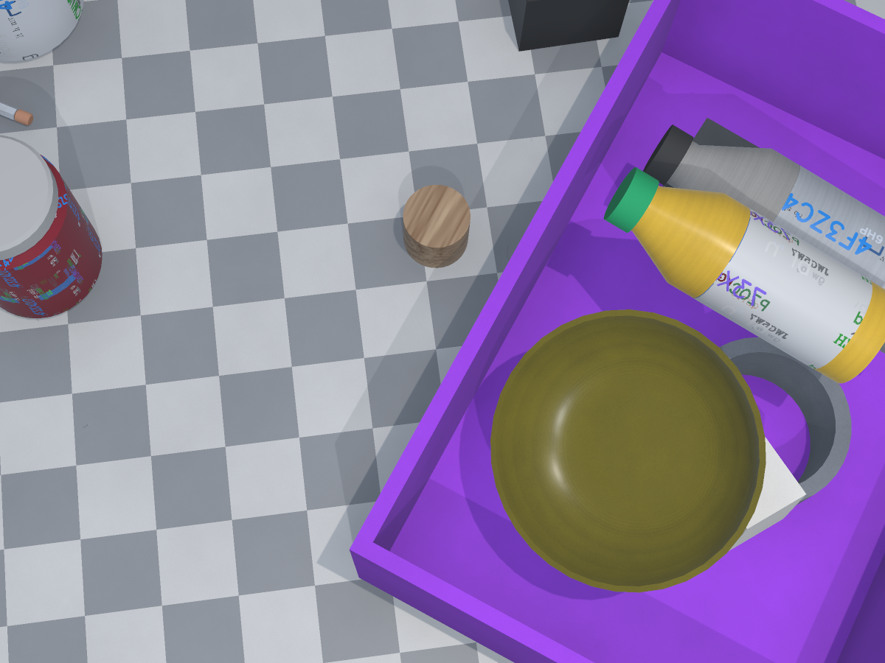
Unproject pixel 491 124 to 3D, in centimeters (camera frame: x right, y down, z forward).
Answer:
(3.0, -12.7, 82.7)

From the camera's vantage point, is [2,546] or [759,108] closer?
[2,546]

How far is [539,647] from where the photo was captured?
62.1 centimetres

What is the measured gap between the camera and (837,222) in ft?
2.28

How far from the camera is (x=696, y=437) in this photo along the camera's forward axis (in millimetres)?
667

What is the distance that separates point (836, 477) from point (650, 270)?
15.9 centimetres

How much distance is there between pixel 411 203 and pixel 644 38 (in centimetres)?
16.1

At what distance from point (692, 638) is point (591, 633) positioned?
0.06 metres

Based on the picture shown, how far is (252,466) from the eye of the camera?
2.503 ft

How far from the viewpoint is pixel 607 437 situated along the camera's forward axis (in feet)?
2.25

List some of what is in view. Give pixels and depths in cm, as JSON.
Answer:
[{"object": "bottle", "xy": [755, 274], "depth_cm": 64.8}, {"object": "bowl", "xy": [627, 451], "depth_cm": 68.1}]

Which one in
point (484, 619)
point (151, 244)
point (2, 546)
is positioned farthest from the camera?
point (151, 244)

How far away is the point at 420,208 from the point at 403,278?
0.05 m

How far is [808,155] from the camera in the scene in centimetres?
82.2

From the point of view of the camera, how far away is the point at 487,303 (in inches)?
26.29

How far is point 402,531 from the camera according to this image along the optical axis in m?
0.75

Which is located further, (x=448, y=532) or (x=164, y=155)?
(x=164, y=155)

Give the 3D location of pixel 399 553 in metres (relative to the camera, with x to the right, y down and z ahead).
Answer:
(-0.024, 0.123, 0.748)
